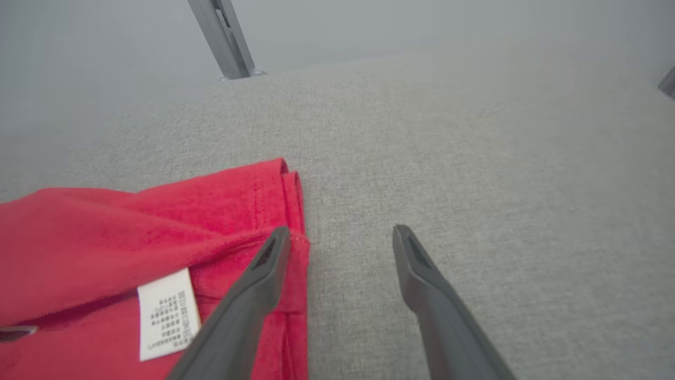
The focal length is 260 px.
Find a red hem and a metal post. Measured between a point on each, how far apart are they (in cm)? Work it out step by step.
Red hem: pixel (132, 226), depth ~ 12.5 cm
Metal post: pixel (221, 36), depth ~ 51.4 cm
Gap in the image plane ~ 35.0 cm
Depth gap = 51.4 - 12.5 = 38.9 cm
Total distance = sqrt(gap in the image plane**2 + depth gap**2) = sqrt(35.0**2 + 38.9**2) = 52.3 cm
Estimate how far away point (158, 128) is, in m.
0.230
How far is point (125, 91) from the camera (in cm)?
58.1
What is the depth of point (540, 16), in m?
0.497
